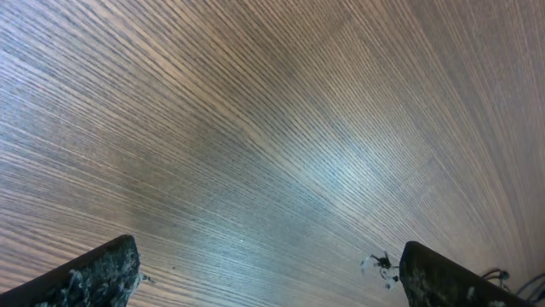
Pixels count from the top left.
Of the spot at pixel (495, 278) and the spot at pixel (363, 213), the lower depth value goes to the spot at pixel (363, 213).
Of the spot at pixel (412, 86) and the spot at pixel (342, 70), the lower depth value goes to the spot at pixel (342, 70).
The spot at pixel (147, 235) appears at a camera distance of 19.5 cm.
The distance of the spot at pixel (147, 235) from the spot at pixel (412, 86) is about 22.3 cm.
The camera sees the spot at pixel (410, 24) at a depth of 18.0 cm.
Along the camera's viewing axis, the spot at pixel (380, 78) is 19.4 cm out.
The spot at pixel (380, 78) and the spot at pixel (363, 213) sit about 13.3 cm from each other.
